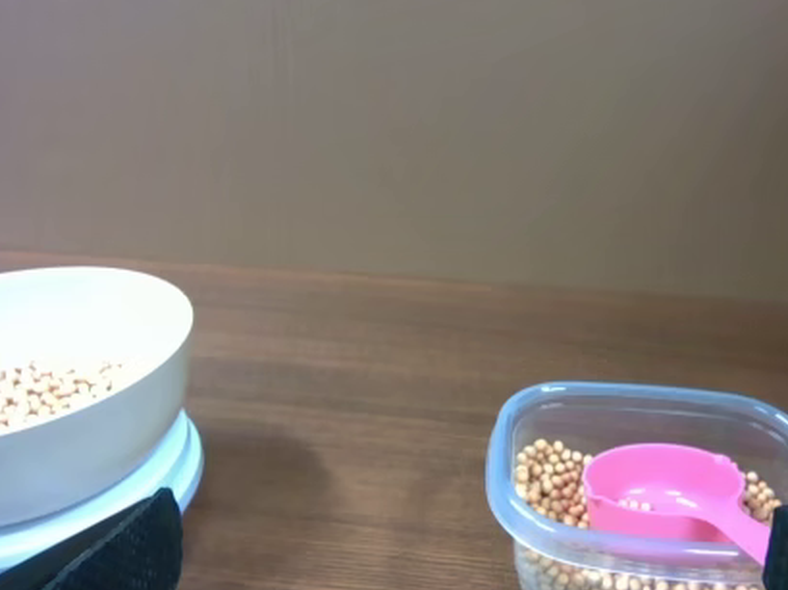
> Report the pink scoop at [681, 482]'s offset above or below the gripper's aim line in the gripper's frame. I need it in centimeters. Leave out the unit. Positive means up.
-14.5
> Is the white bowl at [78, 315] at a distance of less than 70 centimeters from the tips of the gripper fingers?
yes
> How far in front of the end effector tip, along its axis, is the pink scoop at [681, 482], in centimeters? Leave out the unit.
18.0
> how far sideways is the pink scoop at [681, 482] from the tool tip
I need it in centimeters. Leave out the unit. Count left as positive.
-9.9
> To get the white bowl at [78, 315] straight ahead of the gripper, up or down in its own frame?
down
